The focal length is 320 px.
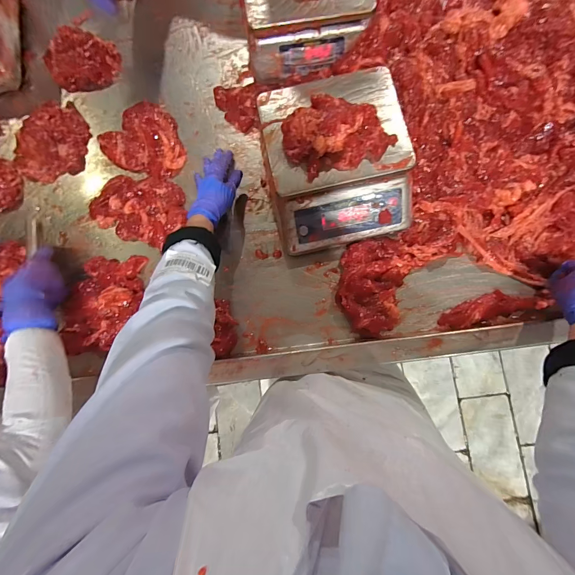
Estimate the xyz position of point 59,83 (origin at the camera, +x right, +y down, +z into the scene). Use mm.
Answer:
(-480, -430, 670)

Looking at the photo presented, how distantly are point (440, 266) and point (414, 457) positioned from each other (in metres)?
0.401

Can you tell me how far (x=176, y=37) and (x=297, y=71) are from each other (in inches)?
11.10

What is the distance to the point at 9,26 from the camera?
0.650 metres

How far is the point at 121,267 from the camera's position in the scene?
586mm

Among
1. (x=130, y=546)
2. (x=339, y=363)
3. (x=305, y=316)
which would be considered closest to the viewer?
(x=130, y=546)

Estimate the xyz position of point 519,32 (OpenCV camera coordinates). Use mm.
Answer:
(386, -425, 530)

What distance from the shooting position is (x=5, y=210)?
637mm

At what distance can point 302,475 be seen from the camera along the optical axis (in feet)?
0.679

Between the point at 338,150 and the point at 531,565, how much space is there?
475 mm

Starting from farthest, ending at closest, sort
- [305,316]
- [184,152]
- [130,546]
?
[184,152], [305,316], [130,546]

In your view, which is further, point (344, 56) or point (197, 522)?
point (344, 56)

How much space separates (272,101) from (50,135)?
0.461m

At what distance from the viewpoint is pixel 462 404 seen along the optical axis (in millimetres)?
1277

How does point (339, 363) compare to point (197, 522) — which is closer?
point (197, 522)

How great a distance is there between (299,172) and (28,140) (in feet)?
1.841

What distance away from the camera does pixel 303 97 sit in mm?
526

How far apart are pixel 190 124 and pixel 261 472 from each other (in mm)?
651

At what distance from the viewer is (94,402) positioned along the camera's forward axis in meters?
0.240

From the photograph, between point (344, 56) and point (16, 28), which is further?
point (16, 28)

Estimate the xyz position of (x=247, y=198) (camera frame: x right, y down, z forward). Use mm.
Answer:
(-78, -171, 614)

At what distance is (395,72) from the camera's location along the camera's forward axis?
550 millimetres

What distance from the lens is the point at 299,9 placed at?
1.781 ft
